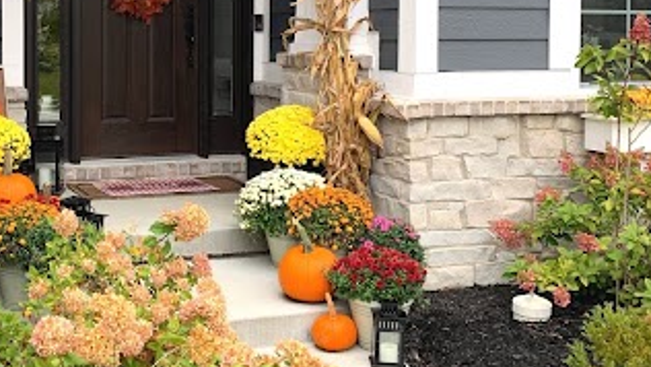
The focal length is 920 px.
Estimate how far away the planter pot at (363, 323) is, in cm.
395.5
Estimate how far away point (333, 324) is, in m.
3.941
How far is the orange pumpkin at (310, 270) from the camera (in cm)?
412.9
